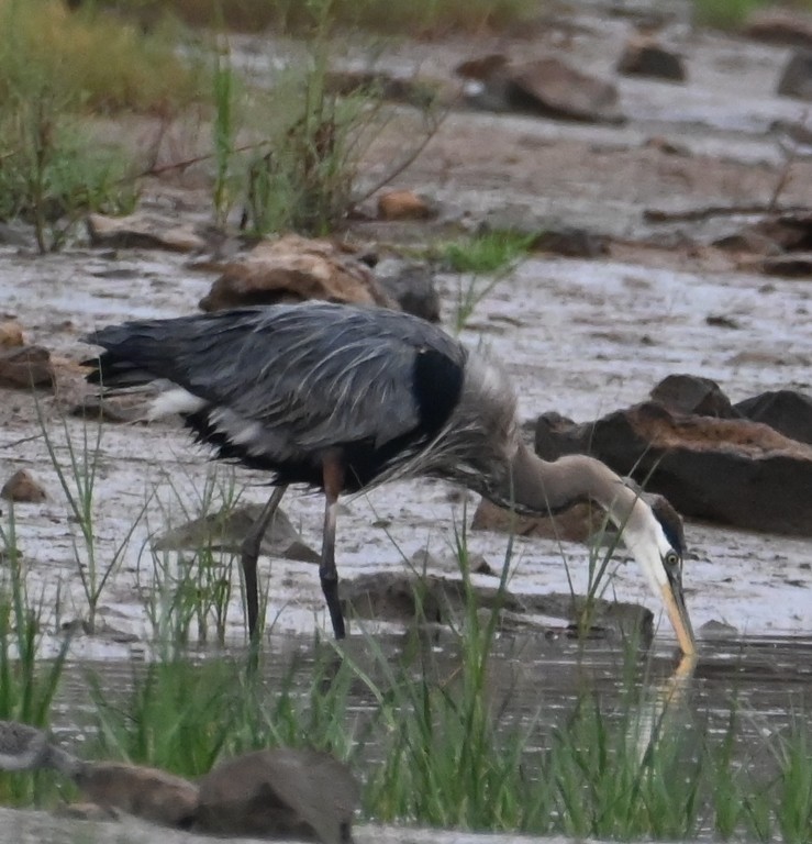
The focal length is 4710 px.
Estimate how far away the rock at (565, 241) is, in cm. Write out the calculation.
Edges: (532, 240), (609, 244)
True size ≈ 34.0 cm
Size in pixels = √((609 − 532)² + (244 − 240)²) = 77 px
Depth = focal length × true size / size in pixels = 4710 × 34.0 / 77 = 2079.7 cm
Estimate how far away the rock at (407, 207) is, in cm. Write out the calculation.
Edges: (376, 209), (437, 210)
True size ≈ 28.3 cm
Size in pixels = √((437 − 376)² + (210 − 209)²) = 61 px
Depth = focal length × true size / size in pixels = 4710 × 28.3 / 61 = 2185.1 cm
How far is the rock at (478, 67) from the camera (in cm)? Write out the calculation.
Edges: (455, 74), (509, 60)
True size ≈ 40.8 cm
Size in pixels = √((509 − 455)² + (74 − 60)²) = 56 px
Depth = focal length × true size / size in pixels = 4710 × 40.8 / 56 = 3431.6 cm
